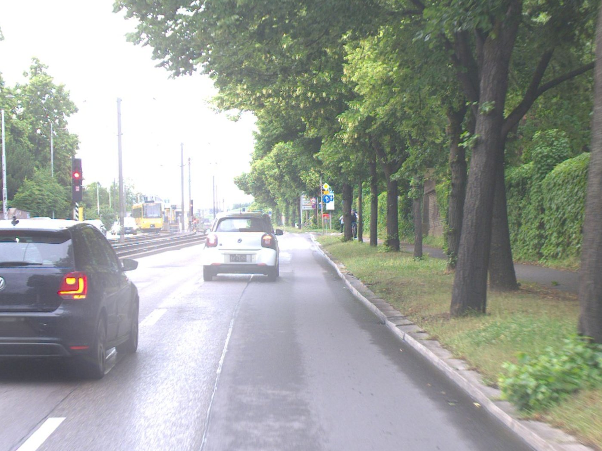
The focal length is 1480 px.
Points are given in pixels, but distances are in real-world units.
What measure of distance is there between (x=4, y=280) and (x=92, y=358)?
95cm

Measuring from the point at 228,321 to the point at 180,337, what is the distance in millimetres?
2520

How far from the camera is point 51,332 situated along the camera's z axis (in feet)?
39.1

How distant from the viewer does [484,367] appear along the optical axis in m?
13.6

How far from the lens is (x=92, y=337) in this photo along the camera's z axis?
12150 mm

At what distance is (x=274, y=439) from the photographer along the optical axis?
9.97 metres

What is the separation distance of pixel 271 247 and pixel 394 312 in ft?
34.8

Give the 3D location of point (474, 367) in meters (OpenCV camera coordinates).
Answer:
(1.60, 1.30, 13.68)

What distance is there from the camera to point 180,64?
25.1m

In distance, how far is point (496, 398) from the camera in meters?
11.8

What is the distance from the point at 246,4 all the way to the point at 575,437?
39.4ft

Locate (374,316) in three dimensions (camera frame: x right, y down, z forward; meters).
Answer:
(1.05, 1.30, 21.12)

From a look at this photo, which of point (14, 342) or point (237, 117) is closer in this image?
point (14, 342)

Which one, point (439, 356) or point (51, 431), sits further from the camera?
point (439, 356)

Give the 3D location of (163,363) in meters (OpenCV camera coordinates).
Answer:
(-1.38, 1.38, 14.75)

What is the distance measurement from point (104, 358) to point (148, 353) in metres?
3.16

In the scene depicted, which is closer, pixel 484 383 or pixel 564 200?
pixel 484 383

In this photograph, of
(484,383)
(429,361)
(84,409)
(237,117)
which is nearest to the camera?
(84,409)

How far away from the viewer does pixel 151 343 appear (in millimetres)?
16967

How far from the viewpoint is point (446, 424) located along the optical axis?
10846mm

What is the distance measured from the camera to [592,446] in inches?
362

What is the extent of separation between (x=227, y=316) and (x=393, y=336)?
138 inches

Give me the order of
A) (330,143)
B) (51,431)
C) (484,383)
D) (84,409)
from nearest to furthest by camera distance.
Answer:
(51,431), (84,409), (484,383), (330,143)
